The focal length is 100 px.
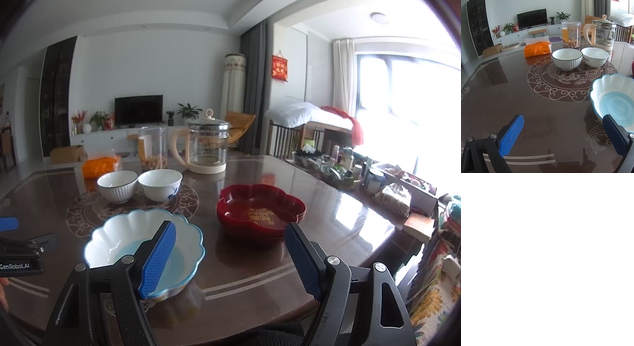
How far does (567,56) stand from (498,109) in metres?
0.323

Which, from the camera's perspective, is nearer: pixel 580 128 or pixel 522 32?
pixel 580 128

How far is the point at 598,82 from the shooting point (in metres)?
0.219

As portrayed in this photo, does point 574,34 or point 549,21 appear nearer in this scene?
point 574,34

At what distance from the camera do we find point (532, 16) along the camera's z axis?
227.3 cm

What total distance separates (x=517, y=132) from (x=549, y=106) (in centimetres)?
16.1

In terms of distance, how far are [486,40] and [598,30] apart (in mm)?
3327

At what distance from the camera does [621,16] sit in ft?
3.658

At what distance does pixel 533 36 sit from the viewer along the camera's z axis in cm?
254.9

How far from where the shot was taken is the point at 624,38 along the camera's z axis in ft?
4.971

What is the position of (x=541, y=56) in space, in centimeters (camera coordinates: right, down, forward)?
(-3.4, -15.9, 49.5)

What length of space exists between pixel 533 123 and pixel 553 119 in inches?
2.00

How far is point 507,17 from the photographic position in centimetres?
221.2

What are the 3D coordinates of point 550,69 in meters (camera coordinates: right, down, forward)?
(0.012, -0.069, 0.385)

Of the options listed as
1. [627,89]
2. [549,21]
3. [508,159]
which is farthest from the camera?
[549,21]

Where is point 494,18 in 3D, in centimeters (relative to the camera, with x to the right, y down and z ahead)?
(-177.9, -208.5, 215.0)

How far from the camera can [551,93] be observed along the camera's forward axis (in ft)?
0.938

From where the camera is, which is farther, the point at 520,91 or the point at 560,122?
the point at 520,91

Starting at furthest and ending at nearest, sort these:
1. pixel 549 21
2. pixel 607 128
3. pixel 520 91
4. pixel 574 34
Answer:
pixel 549 21, pixel 574 34, pixel 520 91, pixel 607 128

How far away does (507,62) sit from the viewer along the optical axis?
0.520m

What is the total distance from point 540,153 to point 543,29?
113.60 inches

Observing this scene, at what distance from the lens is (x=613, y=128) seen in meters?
0.072

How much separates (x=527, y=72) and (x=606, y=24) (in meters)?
0.477
